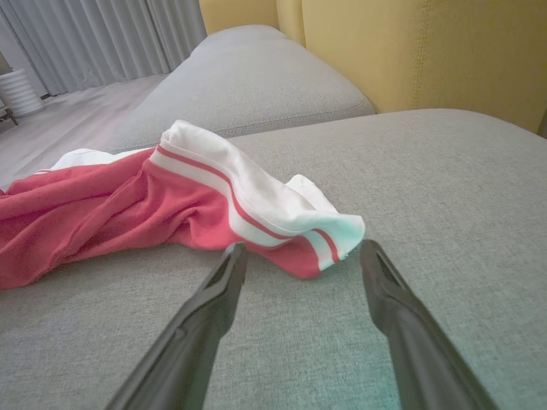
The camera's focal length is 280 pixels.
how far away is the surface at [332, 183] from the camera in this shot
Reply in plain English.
24 cm or so.
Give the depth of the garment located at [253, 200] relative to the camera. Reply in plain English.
Depth: 16 cm.
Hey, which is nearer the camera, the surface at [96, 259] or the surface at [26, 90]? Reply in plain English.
The surface at [96, 259] is closer.
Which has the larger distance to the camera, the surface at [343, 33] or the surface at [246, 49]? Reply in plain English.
The surface at [246, 49], it's more distant.
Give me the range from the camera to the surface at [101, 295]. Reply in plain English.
18 cm, roughly.
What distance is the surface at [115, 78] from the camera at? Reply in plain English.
About 340 cm.
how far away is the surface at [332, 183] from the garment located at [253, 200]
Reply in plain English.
Approximately 10 cm.
